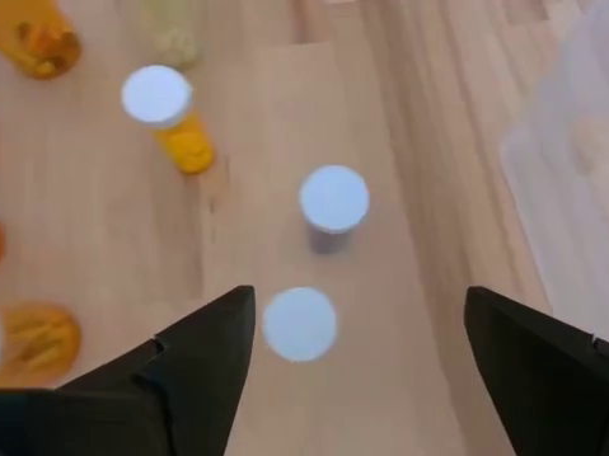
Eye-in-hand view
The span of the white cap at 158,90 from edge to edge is 1.1 inches.
